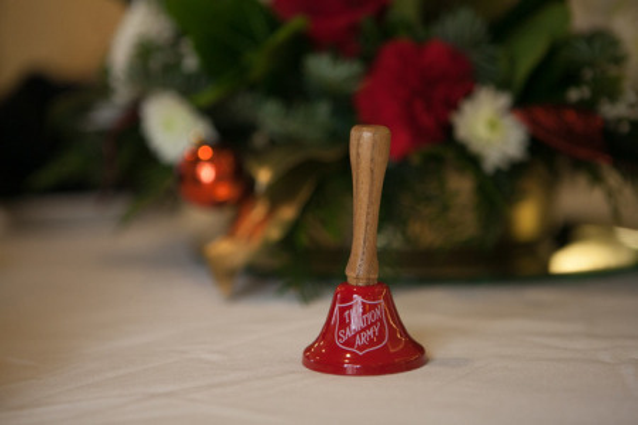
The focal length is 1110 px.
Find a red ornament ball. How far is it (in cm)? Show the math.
Pixel: (211, 176)
Endpoints: (180, 163), (244, 191)
Span in pixels = √((244 − 180)² + (191 − 163)²) = 70 px
Physical span ≈ 4.3 cm
Depth = focal length × physical span ÷ span in pixels = 1110 × 4.3 ÷ 70 = 68.2 cm
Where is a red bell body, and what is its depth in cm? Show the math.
Pixel: (363, 336)
Endpoints: (319, 335), (423, 347)
Span in pixels = √((423 − 319)² + (347 − 335)²) = 105 px
Physical span ≈ 4.6 cm
Depth = focal length × physical span ÷ span in pixels = 1110 × 4.6 ÷ 105 = 48.6 cm
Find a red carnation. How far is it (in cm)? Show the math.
Pixel: (414, 92)
Endpoints: (386, 125), (451, 47)
Span in pixels = √((451 − 386)² + (125 − 47)²) = 102 px
Physical span ≈ 5.6 cm
Depth = focal length × physical span ÷ span in pixels = 1110 × 5.6 ÷ 102 = 60.9 cm
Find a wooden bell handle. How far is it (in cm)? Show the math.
Pixel: (366, 200)
Endpoints: (362, 285), (370, 126)
Span in pixels = √((370 − 362)² + (285 − 126)²) = 159 px
Physical span ≈ 6.9 cm
Depth = focal length × physical span ÷ span in pixels = 1110 × 6.9 ÷ 159 = 48.2 cm
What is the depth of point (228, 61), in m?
0.664
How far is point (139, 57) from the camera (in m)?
0.726
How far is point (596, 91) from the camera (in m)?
0.629
